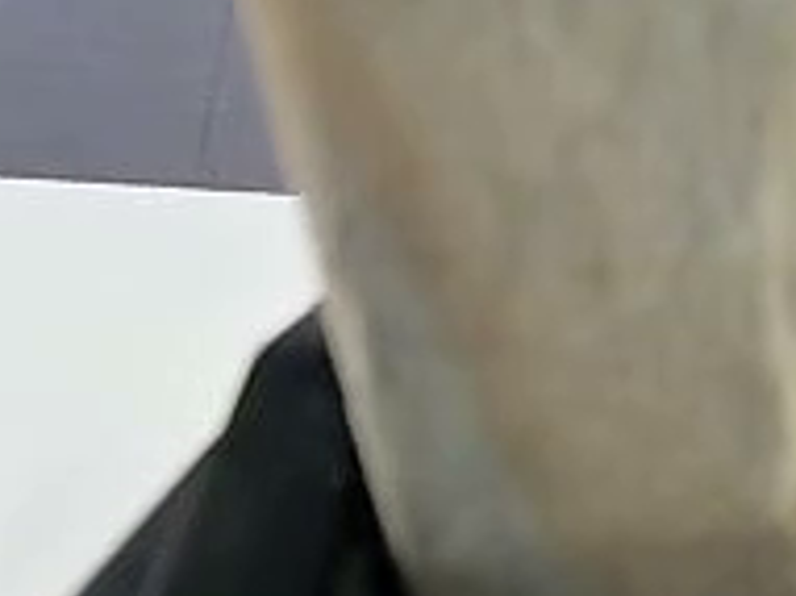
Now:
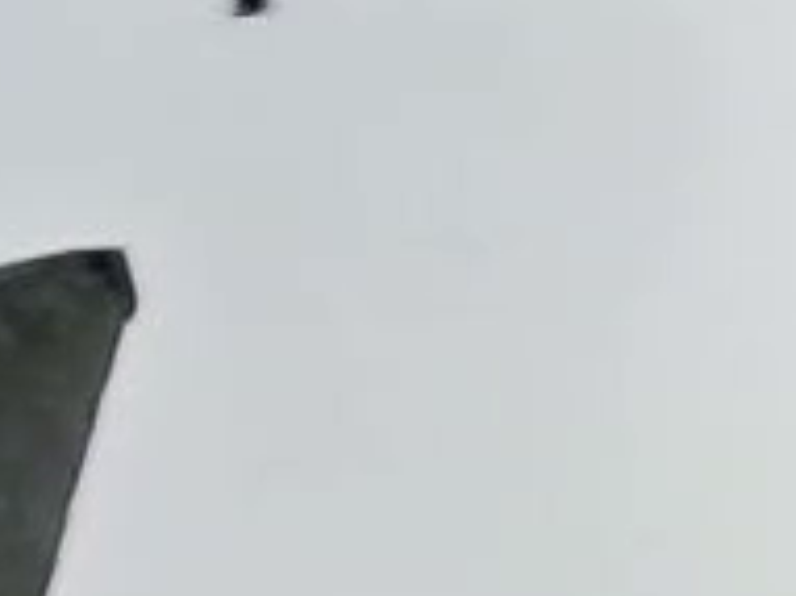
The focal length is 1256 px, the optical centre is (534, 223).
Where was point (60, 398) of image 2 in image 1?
on the gripper
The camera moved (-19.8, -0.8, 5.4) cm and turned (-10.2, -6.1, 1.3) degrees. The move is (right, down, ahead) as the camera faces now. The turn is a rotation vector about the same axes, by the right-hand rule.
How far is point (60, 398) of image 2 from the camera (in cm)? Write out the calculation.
Match in image 1: it moves with the camera, so can't triangulate
Depth by eye: about 8.9 cm
